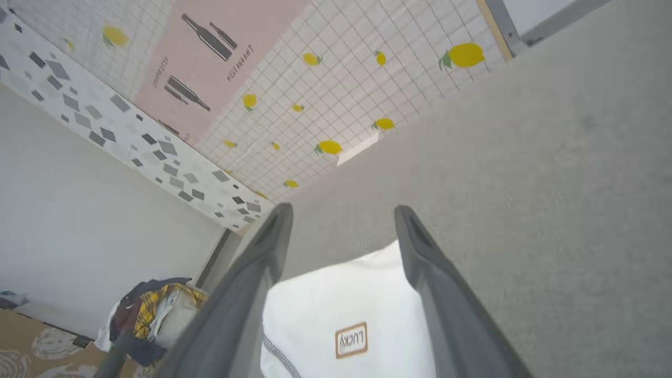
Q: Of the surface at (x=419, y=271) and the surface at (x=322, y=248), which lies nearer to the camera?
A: The surface at (x=419, y=271)
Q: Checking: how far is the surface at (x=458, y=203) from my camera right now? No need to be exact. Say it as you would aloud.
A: Twenty-four centimetres
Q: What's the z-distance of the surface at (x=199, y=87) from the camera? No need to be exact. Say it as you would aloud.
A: One hundred three centimetres
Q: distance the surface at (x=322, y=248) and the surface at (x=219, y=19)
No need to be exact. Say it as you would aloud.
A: Eighty-seven centimetres
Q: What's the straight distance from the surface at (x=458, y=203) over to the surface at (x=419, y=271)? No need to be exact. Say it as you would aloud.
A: Nineteen centimetres
